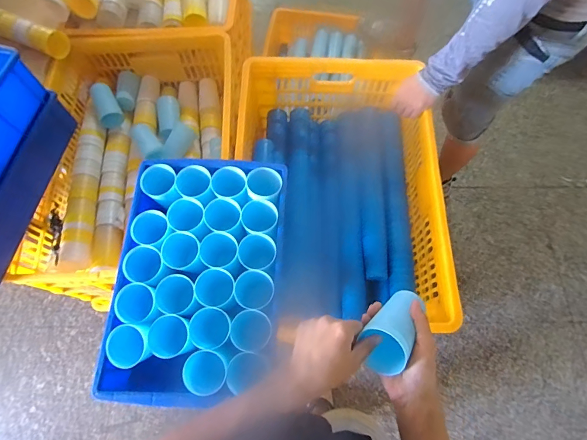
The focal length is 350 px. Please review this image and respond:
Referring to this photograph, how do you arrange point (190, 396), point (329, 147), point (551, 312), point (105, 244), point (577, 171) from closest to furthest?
point (190, 396) → point (105, 244) → point (329, 147) → point (551, 312) → point (577, 171)

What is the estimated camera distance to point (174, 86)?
1024 mm

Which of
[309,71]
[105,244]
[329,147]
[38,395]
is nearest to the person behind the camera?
[105,244]

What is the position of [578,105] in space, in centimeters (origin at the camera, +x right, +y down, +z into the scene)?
(129.7, -52.4, 159.9)

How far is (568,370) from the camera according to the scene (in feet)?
4.221

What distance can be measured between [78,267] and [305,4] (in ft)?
5.732

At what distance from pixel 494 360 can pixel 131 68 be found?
152.6cm

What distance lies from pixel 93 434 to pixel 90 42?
4.007ft

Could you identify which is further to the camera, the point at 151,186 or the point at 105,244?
the point at 105,244

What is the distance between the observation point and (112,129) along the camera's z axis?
3.039 feet

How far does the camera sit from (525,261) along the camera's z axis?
143.2 centimetres

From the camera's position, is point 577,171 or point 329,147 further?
point 577,171

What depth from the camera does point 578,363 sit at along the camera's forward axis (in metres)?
1.296

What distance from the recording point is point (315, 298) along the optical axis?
86.8 cm

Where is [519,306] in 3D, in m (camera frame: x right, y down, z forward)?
(0.879, 0.337, 1.363)

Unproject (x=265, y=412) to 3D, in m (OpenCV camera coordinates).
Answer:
(-0.031, 0.212, 0.386)

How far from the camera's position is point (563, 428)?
1.210 metres

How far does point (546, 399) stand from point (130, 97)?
1.678 meters

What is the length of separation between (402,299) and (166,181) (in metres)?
0.440

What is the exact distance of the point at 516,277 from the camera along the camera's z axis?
1.411 metres

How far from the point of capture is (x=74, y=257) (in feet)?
2.495

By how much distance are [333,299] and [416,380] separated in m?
0.441

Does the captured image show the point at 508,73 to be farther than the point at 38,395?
No
